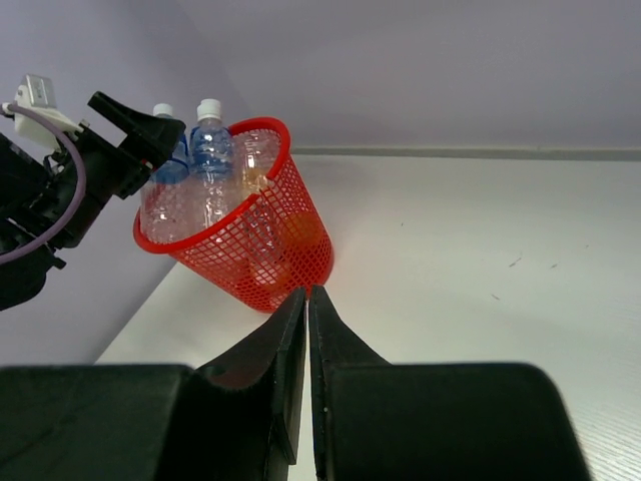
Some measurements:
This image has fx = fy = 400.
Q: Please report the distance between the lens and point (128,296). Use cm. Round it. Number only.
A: 81
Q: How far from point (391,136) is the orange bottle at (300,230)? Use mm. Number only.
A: 334
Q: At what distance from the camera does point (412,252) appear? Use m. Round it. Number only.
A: 0.58
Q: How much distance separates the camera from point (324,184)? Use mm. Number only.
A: 795
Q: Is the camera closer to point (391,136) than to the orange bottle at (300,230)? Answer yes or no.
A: no
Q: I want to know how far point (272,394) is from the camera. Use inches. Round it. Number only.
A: 2
